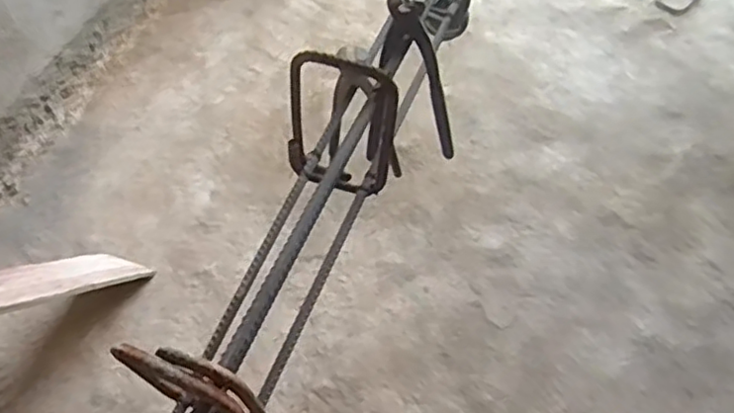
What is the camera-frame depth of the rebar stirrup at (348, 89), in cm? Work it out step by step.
Opposite edges: (341, 58), (341, 190)
True size parallel to the image plane ≈ 11.9 cm
Size in the image = 190 - 58 = 132 px
Focal length ≈ 650 px
Distance from the camera = focal length · true size / size in the image = 650 · 11.9 / 132 = 58.6 cm
